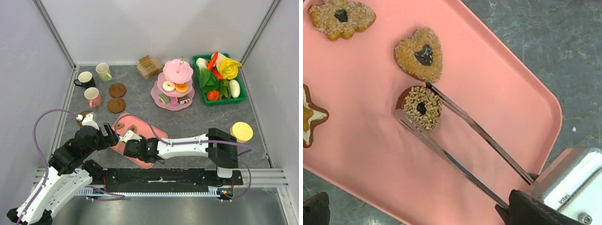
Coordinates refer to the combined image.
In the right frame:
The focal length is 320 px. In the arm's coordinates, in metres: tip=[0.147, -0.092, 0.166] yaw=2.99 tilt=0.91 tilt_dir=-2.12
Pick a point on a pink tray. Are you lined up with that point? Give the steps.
Pink tray: pixel (482, 167)
Where the gripper would land if it went straight down: (344, 174)
Error right in the picture ≈ 0.156 m
Error up in the picture ≈ 0.000 m
Picture right, in the arm's axes = (cos(yaw), sin(yaw)) = (cos(2.99), sin(2.99)) = (-0.989, 0.151)
Picture up, in the arm's axes = (-sin(yaw), cos(yaw)) = (-0.151, -0.989)
Move = error right × picture right + error up × picture up = 0.156 × (-0.989, 0.151) + 0.000 × (-0.151, -0.989) = (-0.154, 0.024) m
New position = tip + move = (0.147, -0.092) + (-0.154, 0.024) = (-0.007, -0.068) m
Length of the move = √((-0.154)² + 0.024²) = 0.156 m
Lined up (within 0.02 m)? 0.156 ≥ 0.02, so no
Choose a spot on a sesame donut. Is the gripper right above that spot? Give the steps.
Sesame donut: pixel (421, 108)
Where the gripper would land if it went straight down: (344, 174)
Error right in the picture ≈ 0.071 m
Error up in the picture ≈ 0.061 m
Picture right, in the arm's axes = (cos(yaw), sin(yaw)) = (cos(2.99), sin(2.99)) = (-0.989, 0.151)
Picture up, in the arm's axes = (-sin(yaw), cos(yaw)) = (-0.151, -0.989)
Move = error right × picture right + error up × picture up = 0.071 × (-0.989, 0.151) + 0.061 × (-0.151, -0.989) = (-0.079, -0.050) m
New position = tip + move = (0.147, -0.092) + (-0.079, -0.050) = (0.068, -0.142) m
Length of the move = √((-0.079)² + (-0.050)²) = 0.093 m
Lined up (within 0.02 m)? 0.093 ≥ 0.02, so no
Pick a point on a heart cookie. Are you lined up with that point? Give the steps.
Heart cookie: pixel (419, 52)
Where the gripper would land if it went straight down: (344, 174)
Error right in the picture ≈ 0.071 m
Error up in the picture ≈ 0.115 m
Picture right, in the arm's axes = (cos(yaw), sin(yaw)) = (cos(2.99), sin(2.99)) = (-0.989, 0.151)
Picture up, in the arm's axes = (-sin(yaw), cos(yaw)) = (-0.151, -0.989)
Move = error right × picture right + error up × picture up = 0.071 × (-0.989, 0.151) + 0.115 × (-0.151, -0.989) = (-0.088, -0.103) m
New position = tip + move = (0.147, -0.092) + (-0.088, -0.103) = (0.059, -0.195) m
Length of the move = √((-0.088)² + (-0.103)²) = 0.135 m
Lined up (within 0.02 m)? 0.135 ≥ 0.02, so no
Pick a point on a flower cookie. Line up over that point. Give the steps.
Flower cookie: pixel (342, 16)
Where the gripper would land if it went straight down: (344, 174)
Error right in the picture ≈ -0.003 m
Error up in the picture ≈ 0.137 m
Picture right, in the arm's axes = (cos(yaw), sin(yaw)) = (cos(2.99), sin(2.99)) = (-0.989, 0.151)
Picture up, in the arm's axes = (-sin(yaw), cos(yaw)) = (-0.151, -0.989)
Move = error right × picture right + error up × picture up = -0.003 × (-0.989, 0.151) + 0.137 × (-0.151, -0.989) = (-0.018, -0.136) m
New position = tip + move = (0.147, -0.092) + (-0.018, -0.136) = (0.129, -0.228) m
Length of the move = √((-0.018)² + (-0.136)²) = 0.137 m
Lined up to begin with (within 0.02 m)? 0.137 ≥ 0.02, so no
